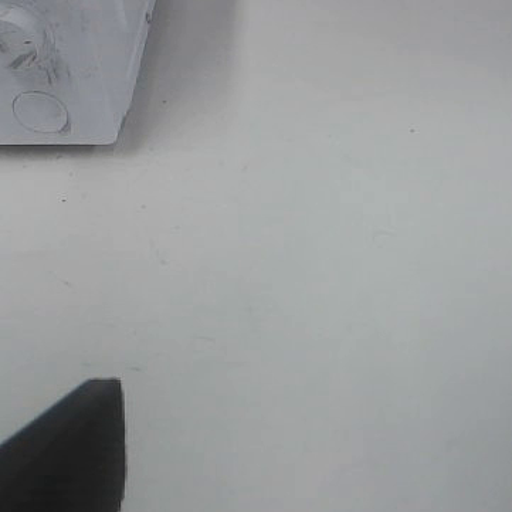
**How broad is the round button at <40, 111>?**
I'd say 3.5 centimetres.

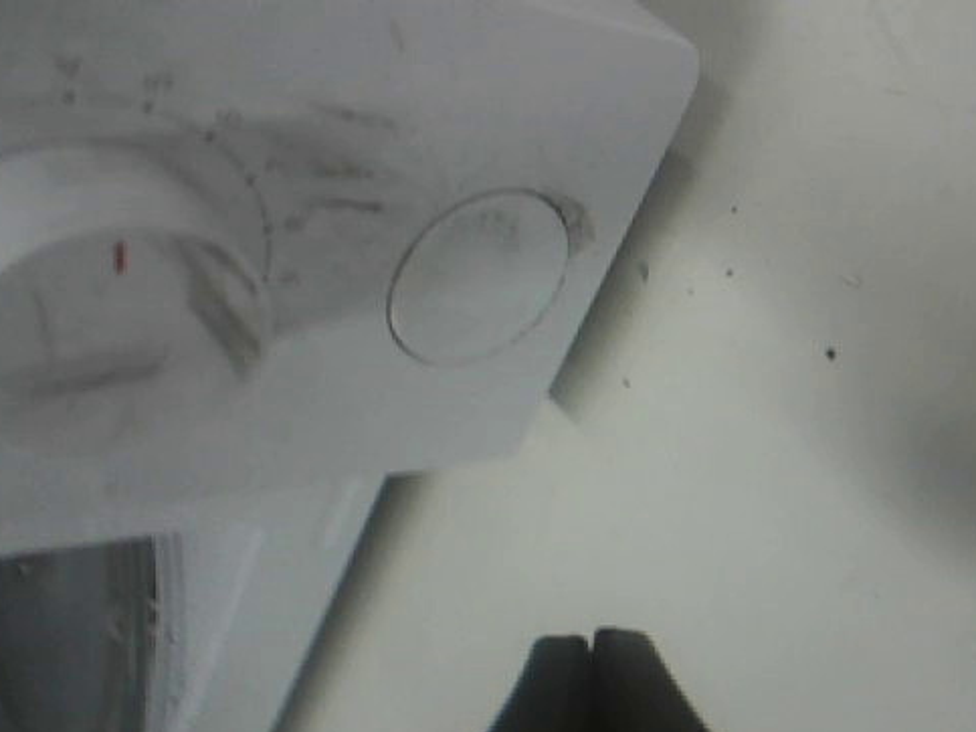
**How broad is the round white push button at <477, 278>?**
I'd say 3.4 centimetres.

